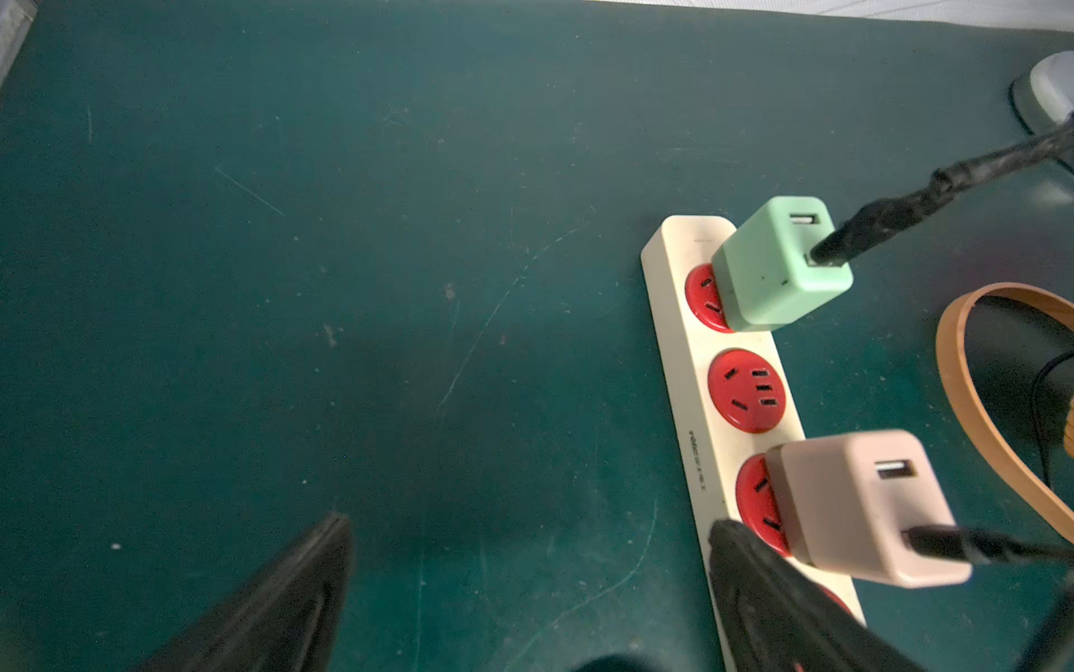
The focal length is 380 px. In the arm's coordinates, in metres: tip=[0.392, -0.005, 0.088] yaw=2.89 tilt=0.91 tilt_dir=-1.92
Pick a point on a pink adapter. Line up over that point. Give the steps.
Pink adapter: at (861, 499)
Where the gripper would land: (510, 529)
Offset right in the picture ≈ 0.105 m
Offset up in the picture ≈ 0.008 m
Picture right, in the arm's axes = (cos(yaw), sin(yaw)) = (cos(2.89), sin(2.89)) = (-0.969, 0.249)
Picture up, in the arm's axes = (-sin(yaw), cos(yaw)) = (-0.249, -0.969)
Move = offset right · picture right + offset up · picture up = 0.105 · (-0.969, 0.249) + 0.008 · (-0.249, -0.969) = (-0.104, 0.018) m
Target = tip + move = (0.392, -0.005) + (-0.104, 0.018) = (0.288, 0.013) m
Distance to move = √((-0.104)² + 0.018²) = 0.106 m
Already lined up (within 0.02 m)? 0.106 ≥ 0.02, so no
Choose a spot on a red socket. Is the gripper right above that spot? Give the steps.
Red socket: at (748, 388)
Where the gripper would land: (510, 529)
Offset right in the picture ≈ 0.104 m
Offset up in the picture ≈ 0.053 m
Picture right, in the arm's axes = (cos(yaw), sin(yaw)) = (cos(2.89), sin(2.89)) = (-0.969, 0.249)
Picture up, in the arm's axes = (-sin(yaw), cos(yaw)) = (-0.249, -0.969)
Move = offset right · picture right + offset up · picture up = 0.104 · (-0.969, 0.249) + 0.053 · (-0.249, -0.969) = (-0.114, -0.025) m
Target = tip + move = (0.392, -0.005) + (-0.114, -0.025) = (0.278, -0.030) m
Distance to move = √((-0.114)² + (-0.025)²) = 0.117 m
Lined up (within 0.02 m)? 0.117 ≥ 0.02, so no
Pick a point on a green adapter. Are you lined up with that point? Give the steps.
Green adapter: at (777, 266)
Where the gripper would land: (510, 529)
Offset right in the picture ≈ 0.097 m
Offset up in the picture ≈ 0.087 m
Picture right, in the arm's axes = (cos(yaw), sin(yaw)) = (cos(2.89), sin(2.89)) = (-0.969, 0.249)
Picture up, in the arm's axes = (-sin(yaw), cos(yaw)) = (-0.249, -0.969)
Move = offset right · picture right + offset up · picture up = 0.097 · (-0.969, 0.249) + 0.087 · (-0.249, -0.969) = (-0.116, -0.060) m
Target = tip + move = (0.392, -0.005) + (-0.116, -0.060) = (0.276, -0.065) m
Distance to move = √((-0.116)² + (-0.060)²) = 0.131 m
Lined up (within 0.02 m)? 0.131 ≥ 0.02, so no
